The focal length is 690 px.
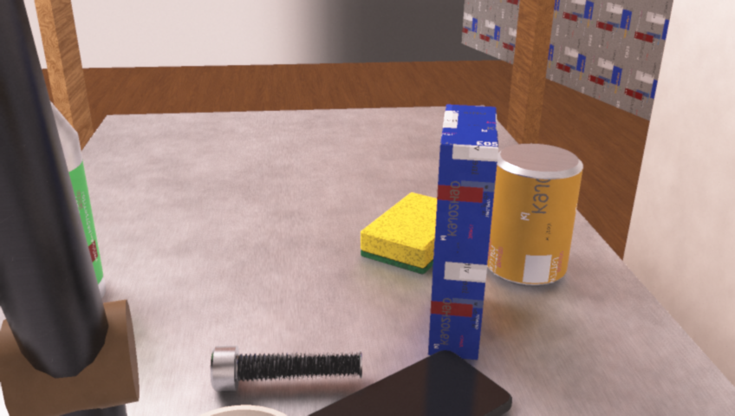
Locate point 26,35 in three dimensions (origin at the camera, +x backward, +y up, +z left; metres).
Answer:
(-0.215, 0.054, 0.106)

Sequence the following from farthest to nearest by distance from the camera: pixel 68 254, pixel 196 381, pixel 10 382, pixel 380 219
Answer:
1. pixel 380 219
2. pixel 196 381
3. pixel 10 382
4. pixel 68 254

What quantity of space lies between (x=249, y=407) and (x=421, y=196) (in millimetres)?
409

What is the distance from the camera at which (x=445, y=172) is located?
18.01 inches

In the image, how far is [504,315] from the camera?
57.3 cm

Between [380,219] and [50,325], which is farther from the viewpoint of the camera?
[380,219]

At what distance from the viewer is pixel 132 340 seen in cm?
36.3

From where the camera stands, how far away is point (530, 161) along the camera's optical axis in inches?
23.04

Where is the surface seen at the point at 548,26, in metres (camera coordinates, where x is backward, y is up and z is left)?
(-1.832, 0.481, -0.478)

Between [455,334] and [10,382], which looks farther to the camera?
[455,334]

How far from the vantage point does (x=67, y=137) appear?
0.52 m

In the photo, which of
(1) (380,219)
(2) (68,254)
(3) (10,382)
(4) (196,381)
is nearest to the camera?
(2) (68,254)

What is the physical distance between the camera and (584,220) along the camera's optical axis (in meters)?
0.73

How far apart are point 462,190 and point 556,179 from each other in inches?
5.46

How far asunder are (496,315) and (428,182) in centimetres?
27.6

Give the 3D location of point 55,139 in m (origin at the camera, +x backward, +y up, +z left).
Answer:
(-0.247, 0.024, 0.111)

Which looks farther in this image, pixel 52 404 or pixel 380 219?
pixel 380 219

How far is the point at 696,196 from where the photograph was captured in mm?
1032

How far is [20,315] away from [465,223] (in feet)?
0.92

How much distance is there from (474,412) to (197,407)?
187mm

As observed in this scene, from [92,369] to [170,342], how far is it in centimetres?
20.9

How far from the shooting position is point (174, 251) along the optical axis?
663mm

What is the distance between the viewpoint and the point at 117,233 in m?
0.70
